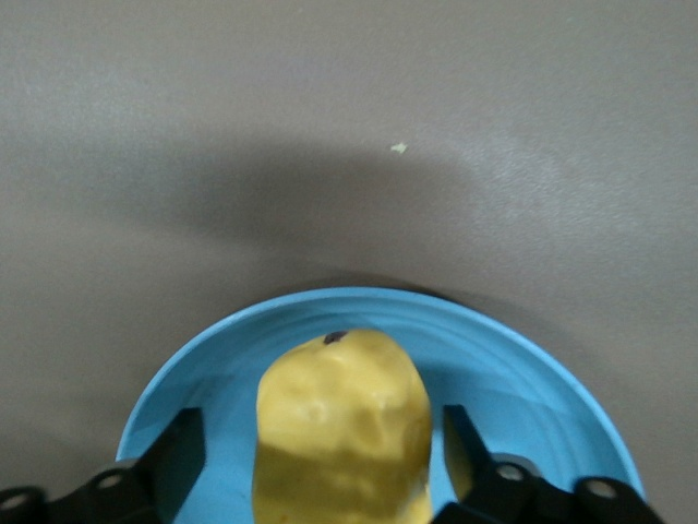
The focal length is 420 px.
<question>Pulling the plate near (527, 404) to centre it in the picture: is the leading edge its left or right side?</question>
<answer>left</answer>
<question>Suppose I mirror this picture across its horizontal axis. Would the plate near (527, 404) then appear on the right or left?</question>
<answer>right</answer>
